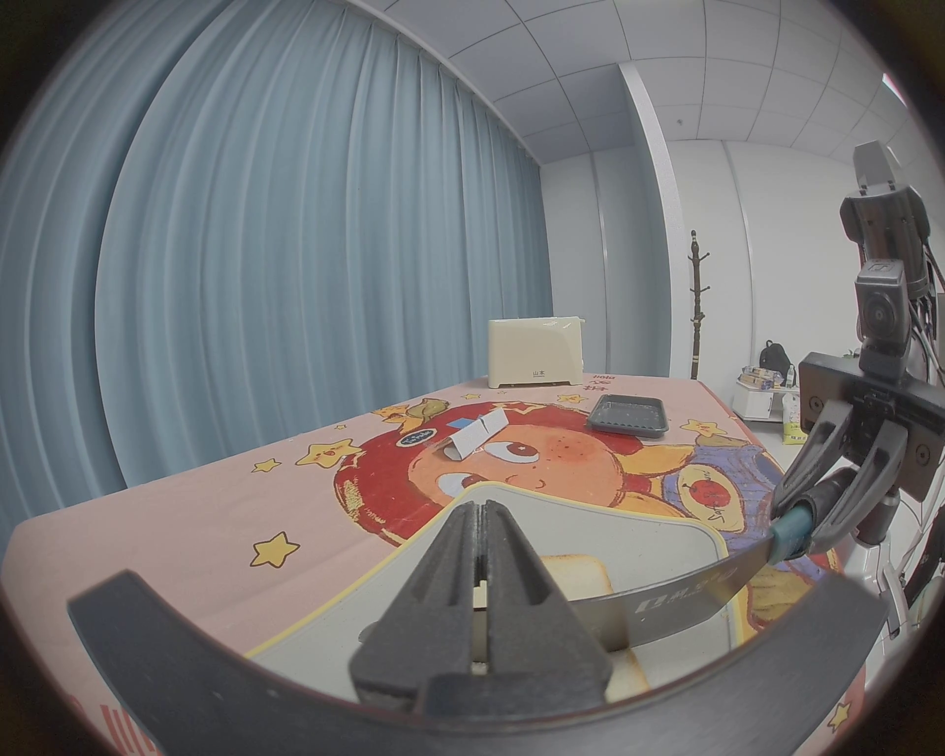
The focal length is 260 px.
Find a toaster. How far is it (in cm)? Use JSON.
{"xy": [535, 352], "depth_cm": 57.0}
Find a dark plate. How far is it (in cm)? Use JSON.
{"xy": [628, 413], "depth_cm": 34.2}
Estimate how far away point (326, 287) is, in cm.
82.1
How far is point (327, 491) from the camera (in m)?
0.21
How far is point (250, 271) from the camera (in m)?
0.60
